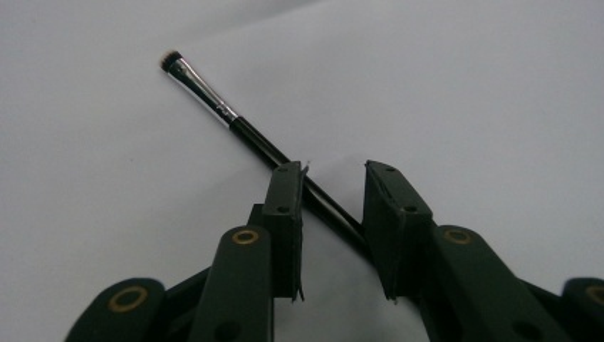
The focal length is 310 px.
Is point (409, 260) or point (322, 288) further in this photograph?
point (322, 288)

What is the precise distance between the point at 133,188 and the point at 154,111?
0.112 feet

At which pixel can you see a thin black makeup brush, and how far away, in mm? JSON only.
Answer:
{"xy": [214, 103], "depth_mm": 129}

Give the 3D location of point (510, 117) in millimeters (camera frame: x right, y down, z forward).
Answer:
(88, -23, 130)

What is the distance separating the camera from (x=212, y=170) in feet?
0.386

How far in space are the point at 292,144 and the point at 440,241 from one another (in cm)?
7.0

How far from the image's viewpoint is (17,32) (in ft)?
0.476

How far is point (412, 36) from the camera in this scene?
5.83 inches

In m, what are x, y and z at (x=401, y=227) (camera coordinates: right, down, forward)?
(0.022, 0.013, 0.070)

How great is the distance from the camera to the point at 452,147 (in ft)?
0.405

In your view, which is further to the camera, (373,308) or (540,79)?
(540,79)

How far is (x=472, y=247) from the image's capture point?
0.216ft

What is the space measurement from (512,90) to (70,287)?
0.613 ft

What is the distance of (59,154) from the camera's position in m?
0.119

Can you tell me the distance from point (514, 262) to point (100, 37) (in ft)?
0.645

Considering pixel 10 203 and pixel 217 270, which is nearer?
pixel 217 270

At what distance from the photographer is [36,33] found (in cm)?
14.5

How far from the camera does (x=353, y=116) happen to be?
129mm
